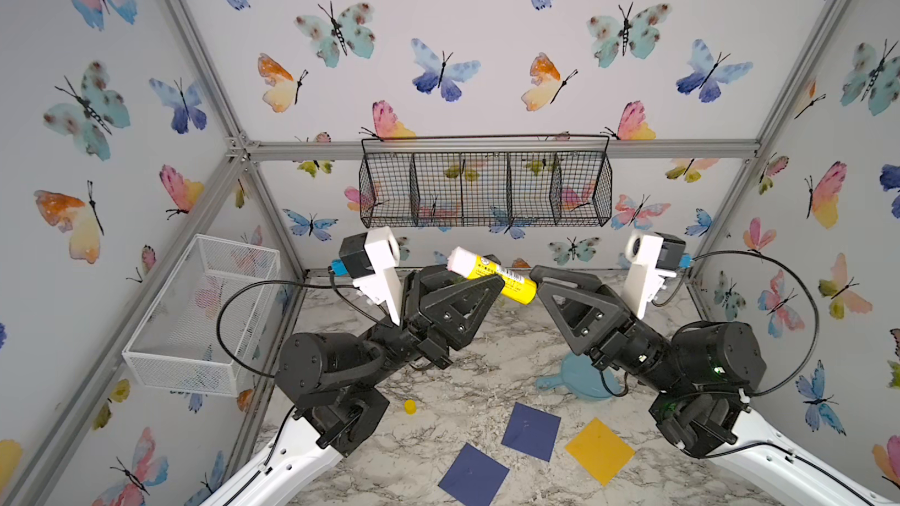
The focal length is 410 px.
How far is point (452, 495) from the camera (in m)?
0.840
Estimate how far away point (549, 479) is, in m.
0.860
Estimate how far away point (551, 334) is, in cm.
110.3
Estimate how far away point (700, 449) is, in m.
0.454
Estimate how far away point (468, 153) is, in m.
0.951
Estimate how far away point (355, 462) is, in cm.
88.4
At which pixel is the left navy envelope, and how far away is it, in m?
(474, 477), 0.868 m
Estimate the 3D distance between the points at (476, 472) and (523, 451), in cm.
11.0
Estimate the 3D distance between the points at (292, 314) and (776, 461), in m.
1.141
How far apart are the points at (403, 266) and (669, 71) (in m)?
0.826
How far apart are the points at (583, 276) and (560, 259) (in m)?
0.813
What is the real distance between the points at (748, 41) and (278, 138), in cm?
100.3
